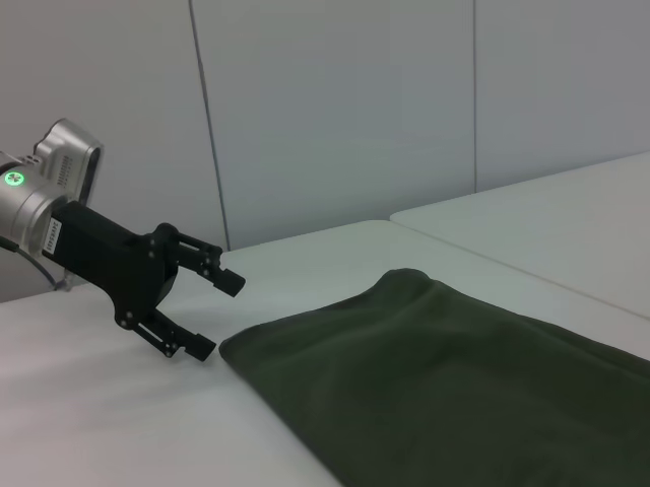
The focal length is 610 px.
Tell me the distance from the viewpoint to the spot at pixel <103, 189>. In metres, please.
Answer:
0.723 metres
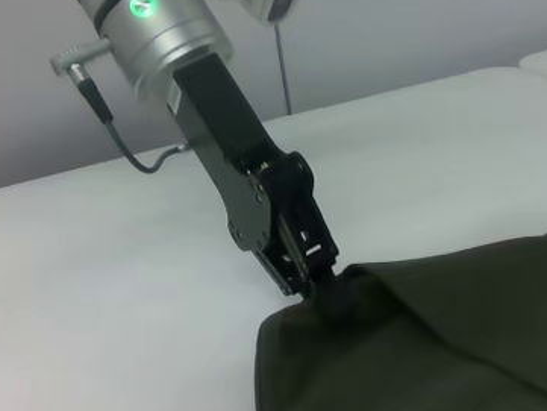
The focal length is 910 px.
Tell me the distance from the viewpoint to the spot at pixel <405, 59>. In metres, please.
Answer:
0.878 metres
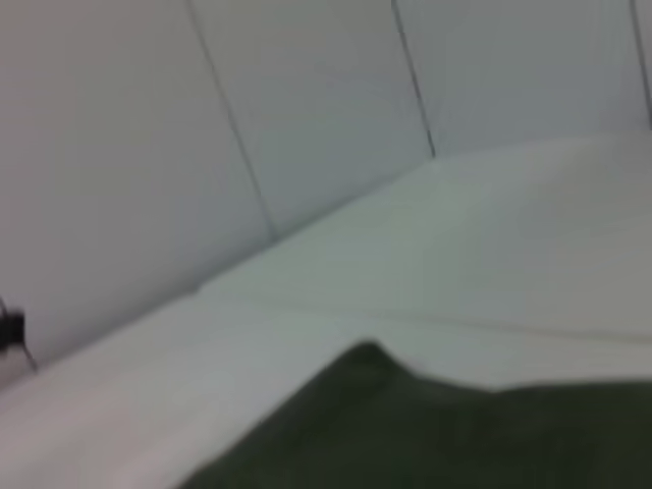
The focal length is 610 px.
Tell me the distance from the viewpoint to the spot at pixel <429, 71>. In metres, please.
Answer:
1.100 metres
